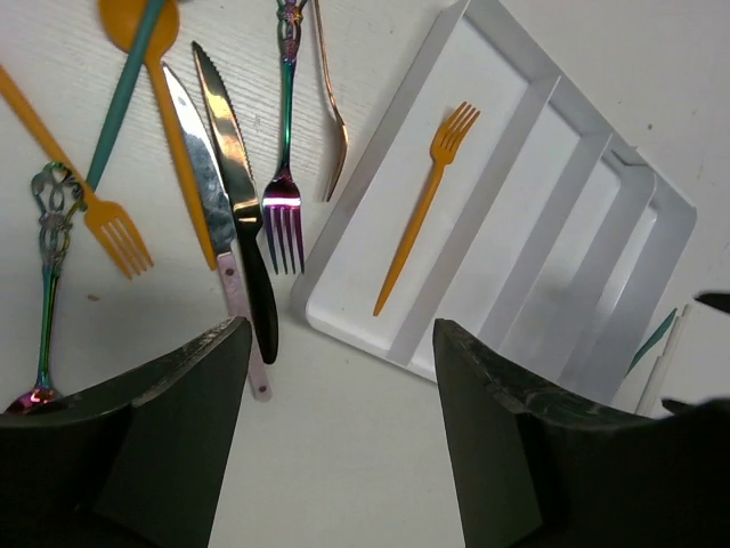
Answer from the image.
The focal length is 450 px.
Quick one: depth of pixel <615, 184> (cm)?
44.9

How far off is pixel <96, 291> from whoever took this picture (cm)?
27.6

what depth is pixel <689, 248> at
Answer in cm.
53.5

Pixel <260, 139> or pixel <159, 468>: which one is nearer the camera?
pixel <159, 468>

